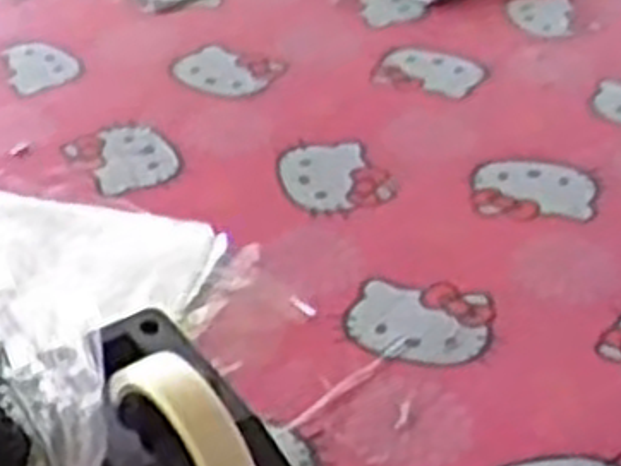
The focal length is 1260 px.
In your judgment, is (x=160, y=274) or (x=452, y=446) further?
(x=160, y=274)

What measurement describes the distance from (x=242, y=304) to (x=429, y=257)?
12.6 centimetres

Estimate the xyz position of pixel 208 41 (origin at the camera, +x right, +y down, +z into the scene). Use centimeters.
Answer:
(-8.0, -15.1, 98.6)

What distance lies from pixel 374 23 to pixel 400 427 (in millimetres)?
457

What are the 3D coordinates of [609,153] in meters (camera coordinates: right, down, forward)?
(0.199, -0.054, 0.869)

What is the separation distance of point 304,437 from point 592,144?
0.342 metres

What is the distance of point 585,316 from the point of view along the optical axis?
2.462 ft

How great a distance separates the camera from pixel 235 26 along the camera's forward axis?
3.313 feet

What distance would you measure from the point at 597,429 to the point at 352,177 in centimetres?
25.6

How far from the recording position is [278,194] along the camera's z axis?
32.80 inches

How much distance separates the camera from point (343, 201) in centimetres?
82.5

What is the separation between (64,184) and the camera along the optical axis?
823mm

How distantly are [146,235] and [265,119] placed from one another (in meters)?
0.184

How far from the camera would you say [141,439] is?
1.681ft

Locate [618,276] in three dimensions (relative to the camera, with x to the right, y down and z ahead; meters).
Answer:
(0.181, 0.025, 0.774)

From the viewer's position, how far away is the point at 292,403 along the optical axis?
0.682 m

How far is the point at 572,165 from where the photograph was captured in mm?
855

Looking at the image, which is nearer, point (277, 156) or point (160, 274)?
point (160, 274)

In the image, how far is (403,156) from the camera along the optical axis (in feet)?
2.832

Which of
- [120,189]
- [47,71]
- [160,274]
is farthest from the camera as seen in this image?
[47,71]

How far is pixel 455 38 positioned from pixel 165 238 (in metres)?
0.383

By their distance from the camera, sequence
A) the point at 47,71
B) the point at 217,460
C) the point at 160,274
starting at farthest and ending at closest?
the point at 47,71 → the point at 160,274 → the point at 217,460

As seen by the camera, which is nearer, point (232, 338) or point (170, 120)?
point (232, 338)
